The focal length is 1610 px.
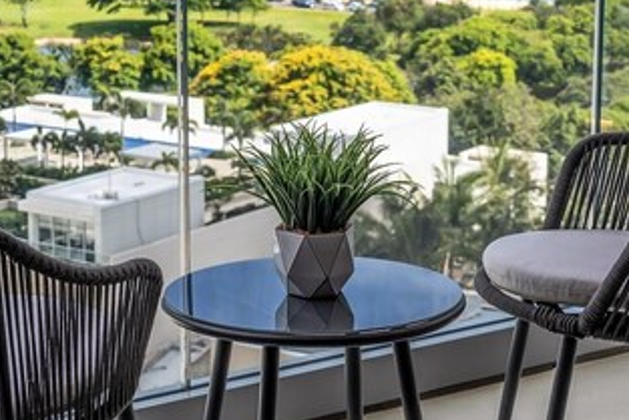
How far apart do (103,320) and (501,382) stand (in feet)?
5.34

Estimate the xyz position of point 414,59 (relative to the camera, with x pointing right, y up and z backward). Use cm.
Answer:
(26, 39, -411)

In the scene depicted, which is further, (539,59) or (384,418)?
(539,59)

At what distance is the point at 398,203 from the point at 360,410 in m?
0.76

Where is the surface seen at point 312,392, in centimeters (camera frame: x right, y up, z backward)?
(0, -39, -350)

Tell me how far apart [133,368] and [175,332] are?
2.93 feet

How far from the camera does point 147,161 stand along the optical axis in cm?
328

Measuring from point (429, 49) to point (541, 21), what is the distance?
1.21 feet

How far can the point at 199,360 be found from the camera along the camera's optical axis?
3386 mm

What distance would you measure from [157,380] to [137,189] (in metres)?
0.40

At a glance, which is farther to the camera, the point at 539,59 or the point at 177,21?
the point at 539,59

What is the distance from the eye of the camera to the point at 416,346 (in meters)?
3.65

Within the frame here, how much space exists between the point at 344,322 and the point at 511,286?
0.51 meters

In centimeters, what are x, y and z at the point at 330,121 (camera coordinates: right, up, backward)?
(4, 19, -355)

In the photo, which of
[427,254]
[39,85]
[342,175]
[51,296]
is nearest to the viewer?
[51,296]

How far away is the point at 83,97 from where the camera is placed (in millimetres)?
3228

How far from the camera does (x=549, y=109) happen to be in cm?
415

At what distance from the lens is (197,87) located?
3300mm

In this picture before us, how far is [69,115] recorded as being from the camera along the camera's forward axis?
3.20 metres

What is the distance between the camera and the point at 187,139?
3.30 m

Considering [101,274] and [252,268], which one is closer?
[101,274]

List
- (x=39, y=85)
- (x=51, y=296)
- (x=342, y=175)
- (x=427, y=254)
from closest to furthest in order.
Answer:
1. (x=51, y=296)
2. (x=342, y=175)
3. (x=39, y=85)
4. (x=427, y=254)

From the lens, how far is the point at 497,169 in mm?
4046
